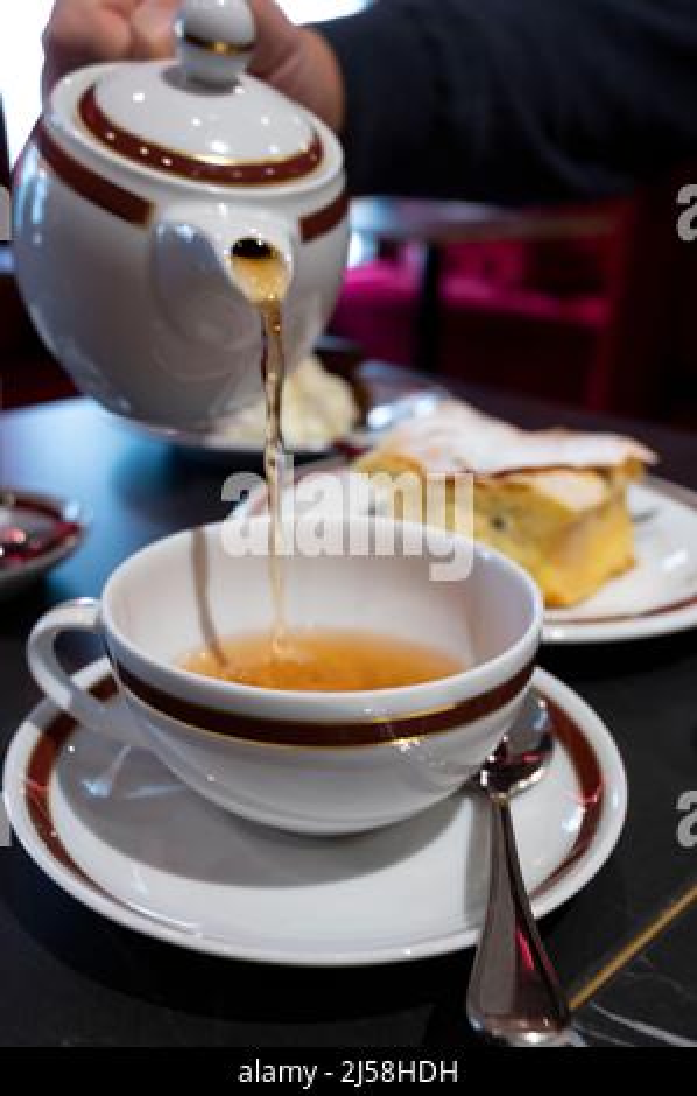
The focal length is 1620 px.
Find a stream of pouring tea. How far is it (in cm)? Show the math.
Pixel: (269, 304)
Opposite edges: (255, 239), (278, 649)
Apparent span = √((278 - 255)² + (649 - 239)²) = 411 px
Physical span ≈ 11.3 cm
Distance from the camera = focal length · physical span / apparent span = 1620 · 11.3 / 411 = 44.5 cm
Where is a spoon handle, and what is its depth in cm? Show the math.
Pixel: (514, 957)
Opposite edges: (495, 796), (523, 1045)
Apparent span = √((523 - 495)² + (1045 - 796)²) = 251 px
Physical span ≈ 5.3 cm
Distance from the camera = focal length · physical span / apparent span = 1620 · 5.3 / 251 = 34.2 cm
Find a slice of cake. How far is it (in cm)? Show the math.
Pixel: (527, 493)
Opposite edges: (390, 434), (632, 539)
Apparent span = √((632 - 390)² + (539 - 434)²) = 264 px
Physical span ≈ 9.4 cm
Distance from the camera = focal length · physical span / apparent span = 1620 · 9.4 / 264 = 57.7 cm
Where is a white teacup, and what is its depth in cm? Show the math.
Pixel: (304, 728)
Opposite edges: (29, 658), (523, 691)
Apparent span = √((523 - 29)² + (691 - 658)²) = 495 px
Physical span ≈ 11.6 cm
Distance from the camera = focal length · physical span / apparent span = 1620 · 11.6 / 495 = 38.0 cm
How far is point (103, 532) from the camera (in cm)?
62.7
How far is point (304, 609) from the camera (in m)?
0.458
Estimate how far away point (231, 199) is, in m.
0.447
